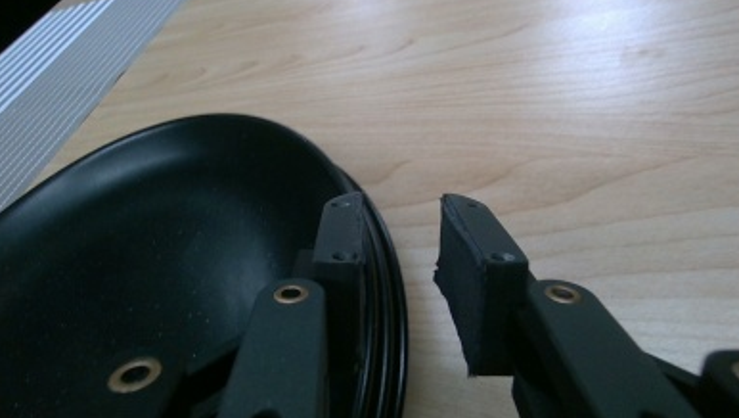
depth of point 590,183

The camera is 6.3 in from point 590,183.

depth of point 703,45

The camera is 7.0 in from point 703,45.

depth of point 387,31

The camera is 10.4 in from point 387,31.

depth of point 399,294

The camera is 4.1 in from point 399,294.

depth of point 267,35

The camera is 12.5 in from point 267,35.

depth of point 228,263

The camera is 6.8 in from point 228,263.

